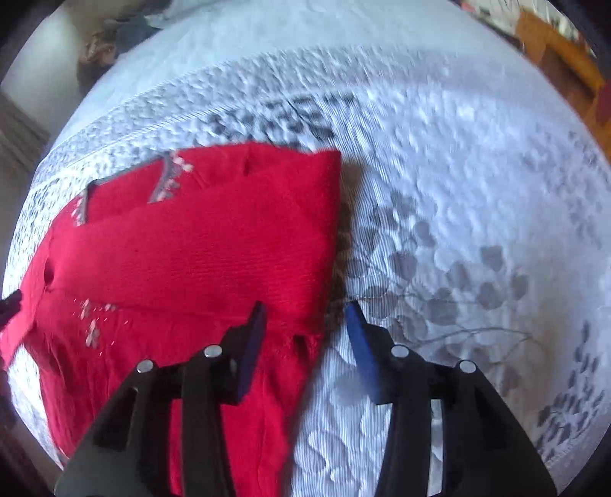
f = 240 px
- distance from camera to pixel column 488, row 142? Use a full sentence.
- Pixel column 488, row 142 is at a depth of 18.1 centimetres.
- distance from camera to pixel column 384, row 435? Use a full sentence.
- Pixel column 384, row 435 is at a depth of 11.7 centimetres.
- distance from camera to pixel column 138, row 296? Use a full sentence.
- Pixel column 138, row 296 is at a depth of 17.0 centimetres.
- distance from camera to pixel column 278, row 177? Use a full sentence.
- Pixel column 278, row 177 is at a depth of 18.6 centimetres.
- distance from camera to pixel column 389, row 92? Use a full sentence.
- Pixel column 389, row 92 is at a depth of 22.9 centimetres.
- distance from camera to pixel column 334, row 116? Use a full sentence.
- Pixel column 334, row 116 is at a depth of 22.7 centimetres.
